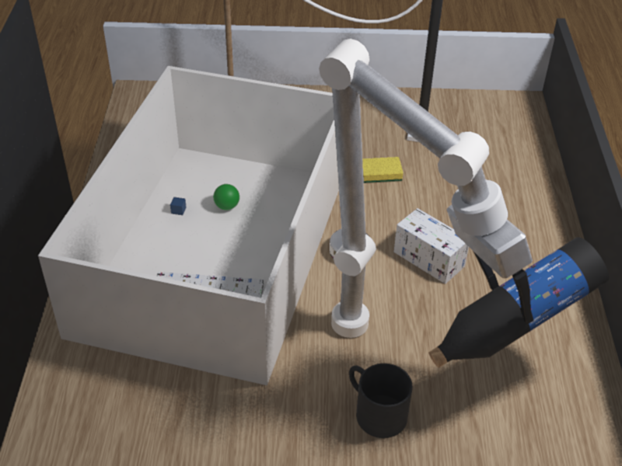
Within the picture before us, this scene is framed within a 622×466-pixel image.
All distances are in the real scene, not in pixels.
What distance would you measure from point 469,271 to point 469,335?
41.0cm

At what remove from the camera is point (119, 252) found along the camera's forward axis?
72.25 inches

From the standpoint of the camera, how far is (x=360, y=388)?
58.65 inches

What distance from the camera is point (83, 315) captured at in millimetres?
1604

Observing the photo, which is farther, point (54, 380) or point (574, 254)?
point (54, 380)

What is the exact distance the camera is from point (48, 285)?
61.80 inches

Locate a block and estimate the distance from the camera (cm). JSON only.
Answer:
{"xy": [178, 206], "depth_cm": 190.0}

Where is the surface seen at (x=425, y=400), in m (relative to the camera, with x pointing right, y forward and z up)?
(0.202, 1.586, -0.296)

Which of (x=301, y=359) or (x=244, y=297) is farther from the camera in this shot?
(x=301, y=359)

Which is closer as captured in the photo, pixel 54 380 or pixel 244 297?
pixel 244 297

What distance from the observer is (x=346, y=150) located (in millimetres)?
1407

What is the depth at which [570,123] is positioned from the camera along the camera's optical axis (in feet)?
6.623

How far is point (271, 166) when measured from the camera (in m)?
2.040

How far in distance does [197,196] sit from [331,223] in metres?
0.303

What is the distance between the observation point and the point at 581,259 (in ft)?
4.718

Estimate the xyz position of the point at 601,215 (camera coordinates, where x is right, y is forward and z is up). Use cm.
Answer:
(57.6, 178.2, 3.5)

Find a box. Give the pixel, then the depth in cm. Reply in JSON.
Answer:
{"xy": [430, 245], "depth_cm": 176.0}

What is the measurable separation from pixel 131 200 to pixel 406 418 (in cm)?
73.4

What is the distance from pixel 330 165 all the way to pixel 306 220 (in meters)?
0.184
